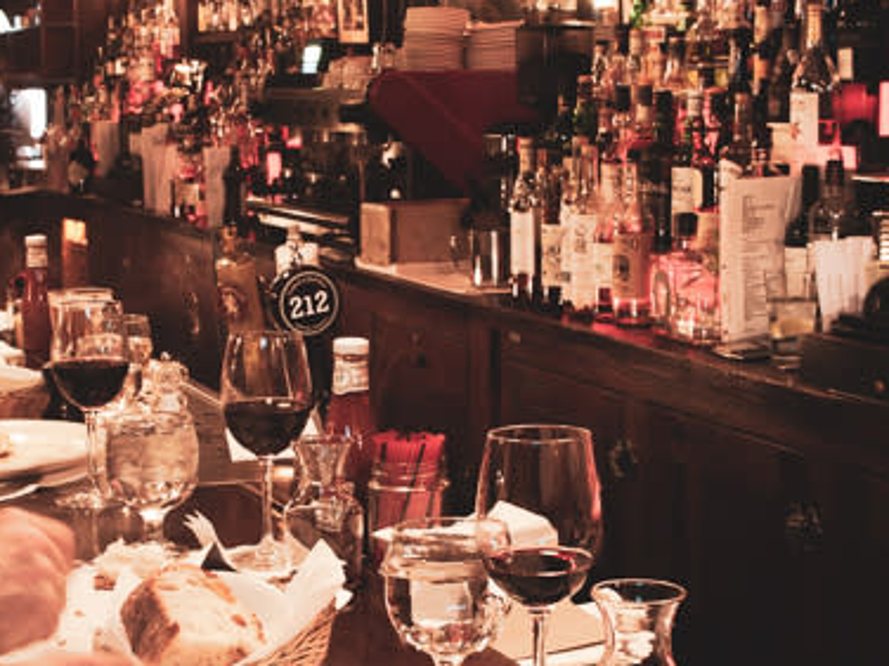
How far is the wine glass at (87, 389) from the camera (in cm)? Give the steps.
Opposite edges: (102, 287), (89, 506)
Real size ≈ 30.3 cm
Size in the image = sqrt((102 - 89)^2 + (506 - 287)^2) = 219 px
Focal length ≈ 1670 px
Depth = focal length * real size / size in the image = 1670 * 30.3 / 219 = 231.1 cm
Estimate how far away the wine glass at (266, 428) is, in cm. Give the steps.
Opposite edges: (267, 328), (267, 574)
Real size ≈ 28.1 cm
Size in the image = 574 - 328 = 246 px
Depth = focal length * real size / size in the image = 1670 * 28.1 / 246 = 190.8 cm
